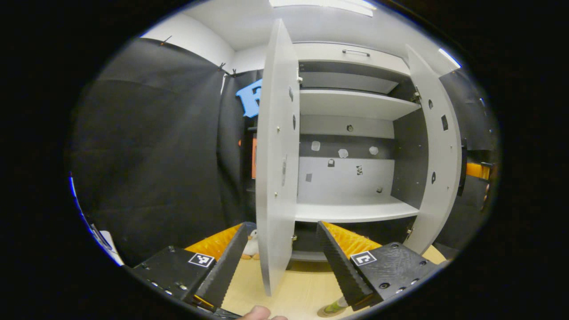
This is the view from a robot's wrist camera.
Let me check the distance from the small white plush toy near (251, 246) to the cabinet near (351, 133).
They're about 75.8cm apart.
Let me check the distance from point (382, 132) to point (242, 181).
They're about 97.0cm apart.
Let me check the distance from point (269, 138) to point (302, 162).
They're about 50.9cm apart.
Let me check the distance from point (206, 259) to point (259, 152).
They're about 12.4cm apart.
